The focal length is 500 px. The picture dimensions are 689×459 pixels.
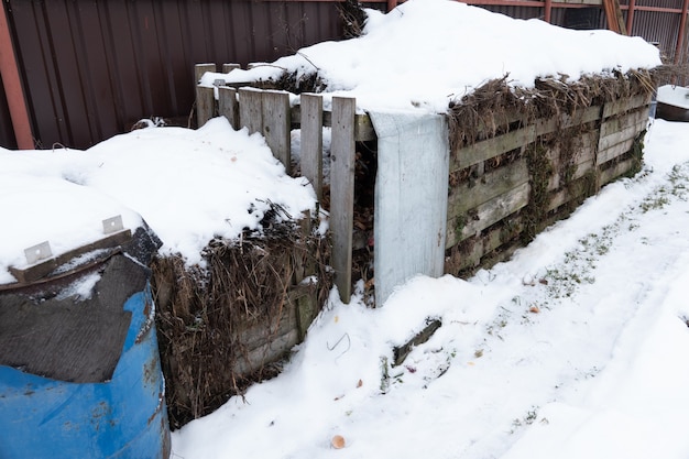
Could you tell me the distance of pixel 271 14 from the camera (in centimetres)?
534

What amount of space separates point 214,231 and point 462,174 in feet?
7.81

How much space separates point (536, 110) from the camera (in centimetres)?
491

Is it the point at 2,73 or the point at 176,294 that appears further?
the point at 2,73

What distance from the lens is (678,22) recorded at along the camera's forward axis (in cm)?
1419

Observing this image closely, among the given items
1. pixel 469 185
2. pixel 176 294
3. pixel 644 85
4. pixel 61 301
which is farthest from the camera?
pixel 644 85

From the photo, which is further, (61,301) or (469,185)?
(469,185)

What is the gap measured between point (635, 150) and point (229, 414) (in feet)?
23.7

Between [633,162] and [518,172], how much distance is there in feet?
12.0

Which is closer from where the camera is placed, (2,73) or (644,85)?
(2,73)

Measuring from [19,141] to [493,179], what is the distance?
13.2 ft

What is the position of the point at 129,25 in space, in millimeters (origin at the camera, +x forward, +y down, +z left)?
(4359, -1763, 1863)

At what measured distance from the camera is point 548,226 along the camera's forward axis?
5.93 m

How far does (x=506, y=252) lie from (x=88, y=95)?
4.20 meters

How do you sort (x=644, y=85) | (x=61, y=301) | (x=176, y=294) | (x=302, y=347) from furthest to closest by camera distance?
(x=644, y=85), (x=302, y=347), (x=176, y=294), (x=61, y=301)

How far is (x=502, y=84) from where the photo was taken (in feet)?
13.9

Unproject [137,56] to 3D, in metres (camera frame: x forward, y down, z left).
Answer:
(4.46, -1.53, 1.84)

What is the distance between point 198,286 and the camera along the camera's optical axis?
277 centimetres

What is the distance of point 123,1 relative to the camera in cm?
429

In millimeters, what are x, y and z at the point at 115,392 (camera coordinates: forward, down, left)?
(2096, 678, 955)

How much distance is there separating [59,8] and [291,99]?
2028 millimetres

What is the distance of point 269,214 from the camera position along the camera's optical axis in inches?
123

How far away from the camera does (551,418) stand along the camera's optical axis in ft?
9.76
